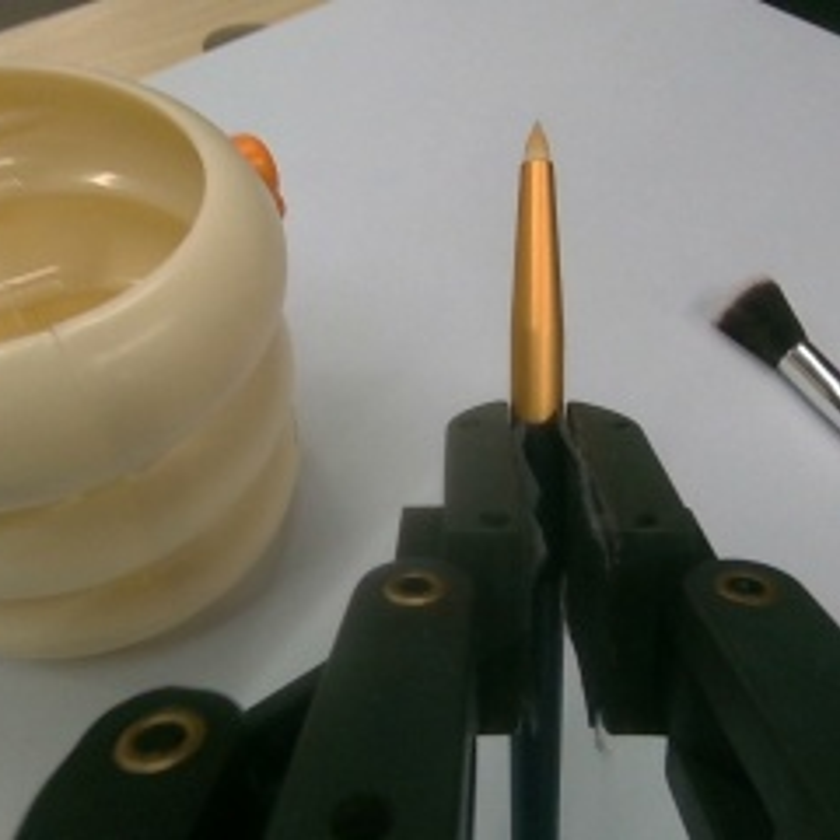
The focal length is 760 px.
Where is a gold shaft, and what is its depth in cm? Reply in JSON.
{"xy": [533, 285], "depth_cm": 8.6}
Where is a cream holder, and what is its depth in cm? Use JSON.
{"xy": [8, 383], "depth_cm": 11.1}
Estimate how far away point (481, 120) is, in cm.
33.9
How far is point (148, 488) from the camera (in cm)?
14.1
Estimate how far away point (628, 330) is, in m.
0.271
